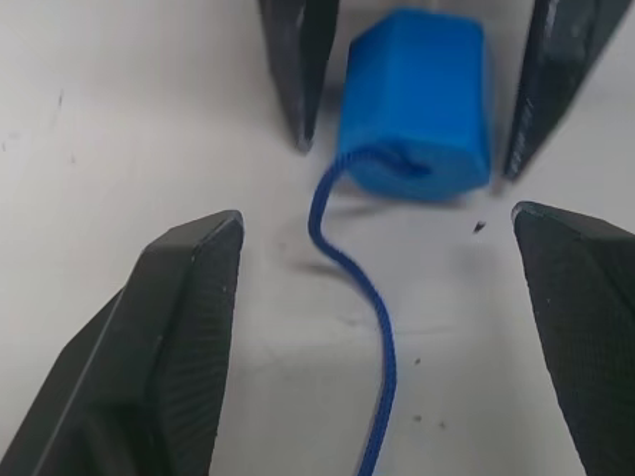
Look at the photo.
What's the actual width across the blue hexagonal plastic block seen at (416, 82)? around 2.8 cm
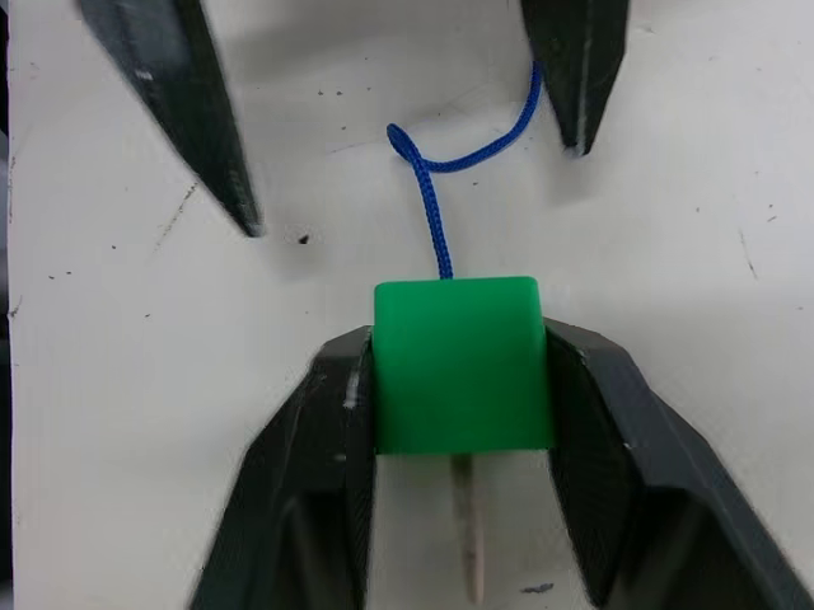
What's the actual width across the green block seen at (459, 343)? around 2.8 cm
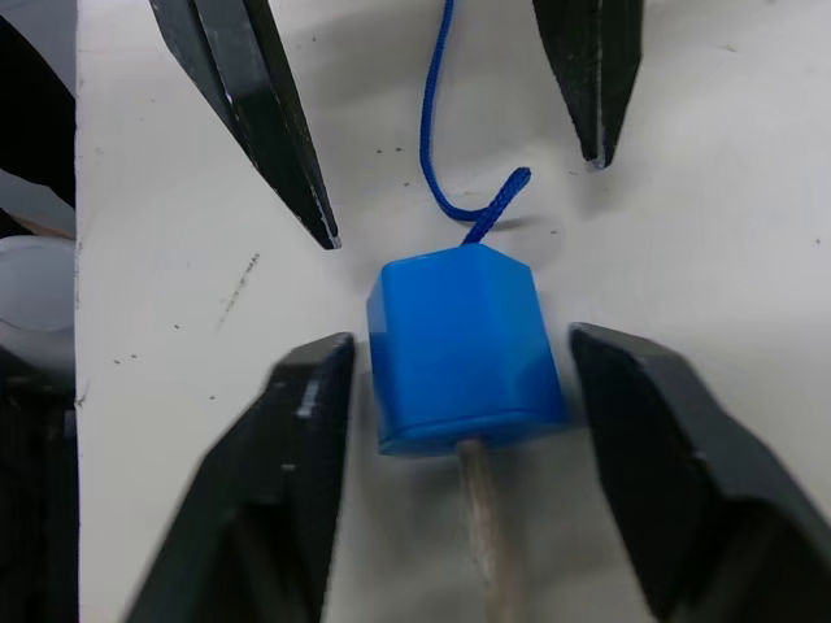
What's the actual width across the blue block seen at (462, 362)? around 3.3 cm
